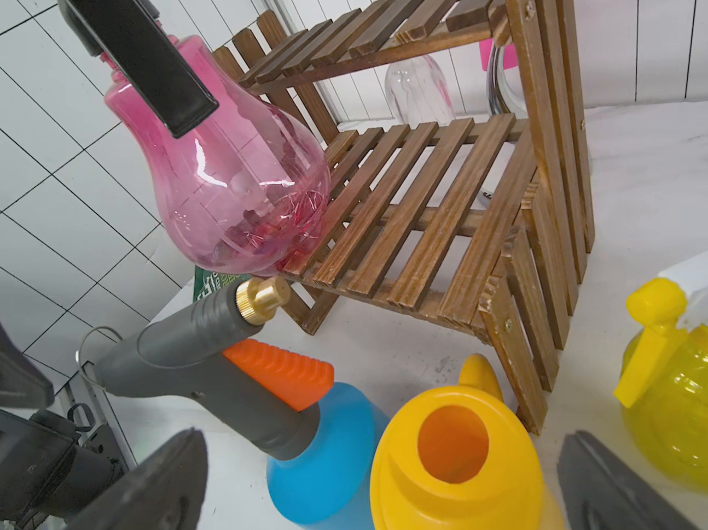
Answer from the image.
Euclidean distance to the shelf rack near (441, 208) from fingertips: 223mm.
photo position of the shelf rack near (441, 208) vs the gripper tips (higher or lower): Higher.
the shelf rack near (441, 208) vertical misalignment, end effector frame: Down: 25mm.
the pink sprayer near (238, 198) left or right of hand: Left.
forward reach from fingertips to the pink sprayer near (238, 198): 192mm.
